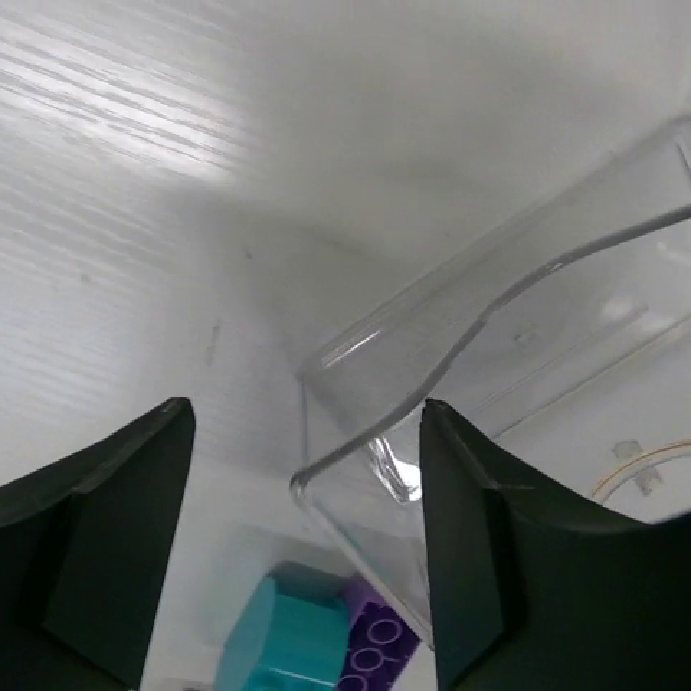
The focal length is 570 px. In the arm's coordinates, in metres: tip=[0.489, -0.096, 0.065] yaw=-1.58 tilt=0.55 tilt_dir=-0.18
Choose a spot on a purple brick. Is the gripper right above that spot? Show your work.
Purple brick: at (376, 648)
Spot straight below the gripper: (283, 351)
Error right in the image ≈ 0.034 m
Error up in the image ≈ -0.119 m
Image right, in the arm's axes = (cos(yaw), sin(yaw)) = (cos(-1.58), sin(-1.58)) = (-0.009, -1.000)
Image up, in the arm's axes = (-sin(yaw), cos(yaw)) = (1.000, -0.009)
Move = error right * image right + error up * image up = 0.034 * (-0.009, -1.000) + (-0.119) * (1.000, -0.009) = (-0.119, -0.033) m
Goal = tip + move = (0.489, -0.096) + (-0.119, -0.033) = (0.370, -0.129) m
Distance to move = sqrt((-0.119)^2 + (-0.033)^2) = 0.123 m
Lined up (within 0.02 m)? 0.123 >= 0.02, so no
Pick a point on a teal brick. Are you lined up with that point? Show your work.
Teal brick: at (287, 634)
Spot straight below the gripper: (283, 351)
Error right in the image ≈ -0.001 m
Error up in the image ≈ -0.098 m
Image right, in the arm's axes = (cos(yaw), sin(yaw)) = (cos(-1.58), sin(-1.58)) = (-0.009, -1.000)
Image up, in the arm's axes = (-sin(yaw), cos(yaw)) = (1.000, -0.009)
Move = error right * image right + error up * image up = -0.001 * (-0.009, -1.000) + (-0.098) * (1.000, -0.009) = (-0.098, 0.002) m
Goal = tip + move = (0.489, -0.096) + (-0.098, 0.002) = (0.391, -0.094) m
Distance to move = sqrt((-0.098)^2 + 0.002^2) = 0.098 m
Lined up (within 0.02 m)? 0.098 >= 0.02, so no
